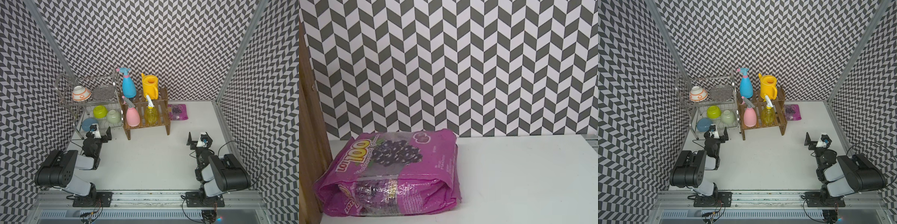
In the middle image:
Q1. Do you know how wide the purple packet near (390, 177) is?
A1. 0.167 m

